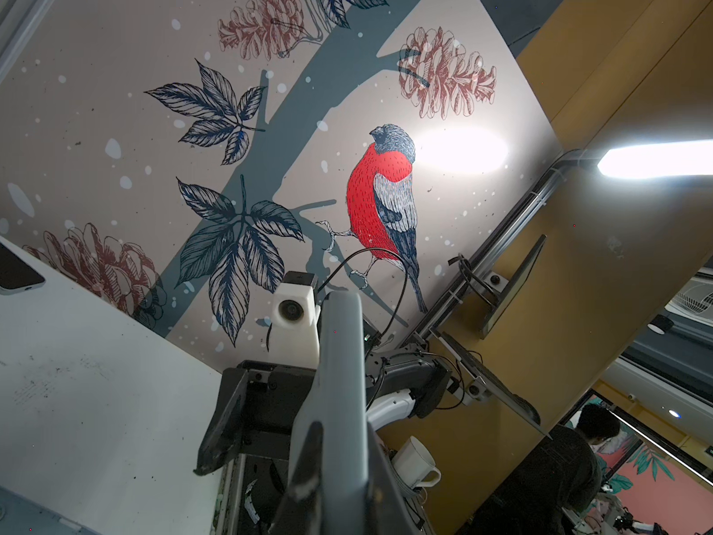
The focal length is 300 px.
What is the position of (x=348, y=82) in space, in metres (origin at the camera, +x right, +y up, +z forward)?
(-0.019, 0.358, 0.614)

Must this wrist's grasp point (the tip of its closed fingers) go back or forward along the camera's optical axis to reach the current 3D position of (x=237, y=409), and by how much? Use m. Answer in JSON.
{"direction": "forward", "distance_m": 0.143}

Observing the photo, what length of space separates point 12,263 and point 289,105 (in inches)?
21.63

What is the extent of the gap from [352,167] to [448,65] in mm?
287

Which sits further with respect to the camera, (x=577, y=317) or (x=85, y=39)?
(x=577, y=317)

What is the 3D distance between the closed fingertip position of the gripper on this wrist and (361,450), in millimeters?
26

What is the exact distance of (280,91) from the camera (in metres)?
0.592

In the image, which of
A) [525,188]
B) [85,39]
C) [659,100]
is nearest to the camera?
[85,39]

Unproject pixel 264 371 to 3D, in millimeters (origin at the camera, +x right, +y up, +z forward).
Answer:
(-85, -89, 274)

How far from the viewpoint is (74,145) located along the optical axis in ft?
1.782

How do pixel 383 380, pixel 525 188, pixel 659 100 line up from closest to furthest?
1. pixel 383 380
2. pixel 525 188
3. pixel 659 100

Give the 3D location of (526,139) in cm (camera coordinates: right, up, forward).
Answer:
(41.4, 29.4, 75.9)

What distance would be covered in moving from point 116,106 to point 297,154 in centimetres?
34.9

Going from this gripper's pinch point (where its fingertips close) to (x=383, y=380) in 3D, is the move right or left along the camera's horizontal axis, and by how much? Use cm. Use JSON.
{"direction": "right", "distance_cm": 4.3}

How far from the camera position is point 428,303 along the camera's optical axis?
0.830m

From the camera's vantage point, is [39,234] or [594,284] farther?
[594,284]

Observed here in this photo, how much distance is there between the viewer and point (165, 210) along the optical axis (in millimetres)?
606

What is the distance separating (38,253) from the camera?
0.580 meters

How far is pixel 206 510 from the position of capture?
0.422 metres

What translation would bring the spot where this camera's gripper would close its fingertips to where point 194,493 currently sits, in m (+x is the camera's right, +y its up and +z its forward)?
(-0.228, -0.256, 0.331)

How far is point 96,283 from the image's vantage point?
0.618 metres

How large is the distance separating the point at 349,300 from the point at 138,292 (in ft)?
2.407

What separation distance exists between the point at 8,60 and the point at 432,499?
5.149 feet

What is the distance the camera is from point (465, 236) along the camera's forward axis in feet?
2.621

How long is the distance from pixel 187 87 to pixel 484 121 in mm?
641

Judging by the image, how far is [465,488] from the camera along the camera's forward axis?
1.140 meters

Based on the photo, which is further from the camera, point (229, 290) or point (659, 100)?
point (659, 100)
